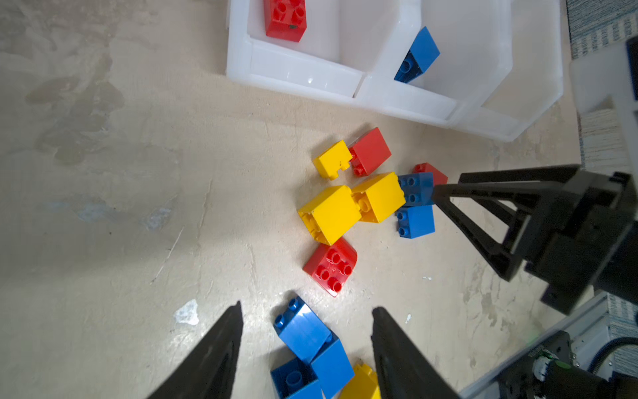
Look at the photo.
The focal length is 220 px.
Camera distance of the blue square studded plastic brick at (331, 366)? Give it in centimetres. 19.5cm
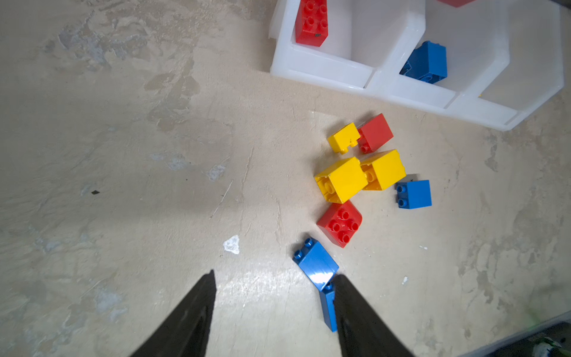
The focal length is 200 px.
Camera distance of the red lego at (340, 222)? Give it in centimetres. 21.6cm
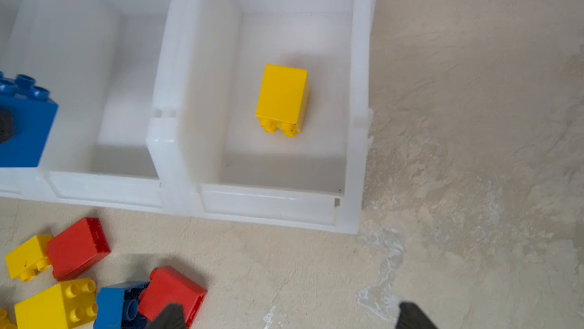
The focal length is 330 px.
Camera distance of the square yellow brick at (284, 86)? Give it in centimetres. 23.6cm
